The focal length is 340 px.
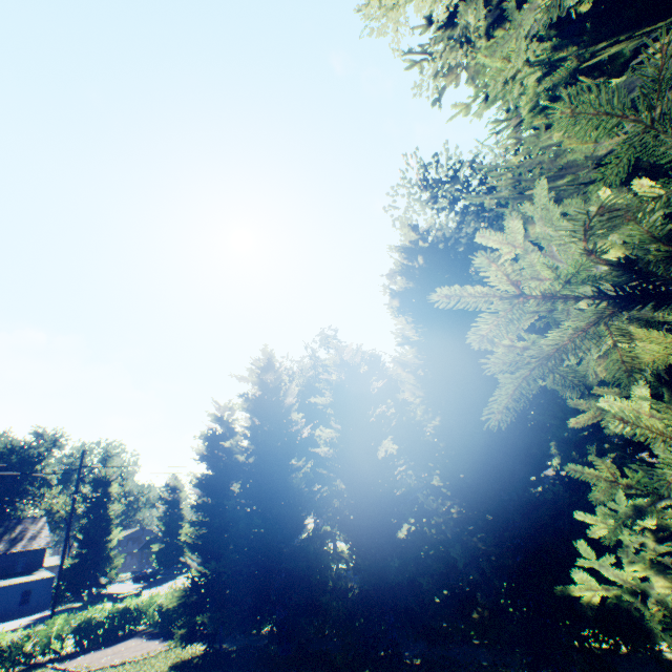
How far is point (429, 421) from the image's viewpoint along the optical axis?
35.3 ft

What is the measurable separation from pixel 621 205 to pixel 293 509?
55.6 feet

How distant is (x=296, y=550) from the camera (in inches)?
640

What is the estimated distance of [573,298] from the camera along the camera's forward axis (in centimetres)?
256

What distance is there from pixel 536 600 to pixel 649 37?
1255 centimetres

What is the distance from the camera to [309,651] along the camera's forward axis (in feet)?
43.6

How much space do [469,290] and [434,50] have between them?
8.46 m

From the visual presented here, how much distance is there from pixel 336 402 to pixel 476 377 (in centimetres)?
603

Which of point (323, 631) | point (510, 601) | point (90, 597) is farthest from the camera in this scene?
point (90, 597)

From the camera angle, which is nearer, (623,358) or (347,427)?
(623,358)

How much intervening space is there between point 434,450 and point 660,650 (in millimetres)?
7770

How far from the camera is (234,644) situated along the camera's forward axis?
16.6m

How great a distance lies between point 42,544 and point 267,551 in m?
52.5

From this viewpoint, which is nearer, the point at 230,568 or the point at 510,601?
the point at 510,601

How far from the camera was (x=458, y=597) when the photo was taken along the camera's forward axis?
9.60m

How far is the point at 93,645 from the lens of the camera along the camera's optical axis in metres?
20.6

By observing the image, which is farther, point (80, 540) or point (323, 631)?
point (80, 540)

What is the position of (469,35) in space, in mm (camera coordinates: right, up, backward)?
(2940, 6606, -7379)

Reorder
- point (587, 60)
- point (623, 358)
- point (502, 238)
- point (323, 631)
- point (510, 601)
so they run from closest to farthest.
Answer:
point (623, 358), point (502, 238), point (587, 60), point (510, 601), point (323, 631)

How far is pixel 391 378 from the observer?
37375 millimetres

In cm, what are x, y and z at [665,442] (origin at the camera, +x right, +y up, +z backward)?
(269, -87, -274)

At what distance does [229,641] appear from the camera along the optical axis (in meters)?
17.3

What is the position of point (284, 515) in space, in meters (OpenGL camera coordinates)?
(-2.32, -7.99, -14.99)
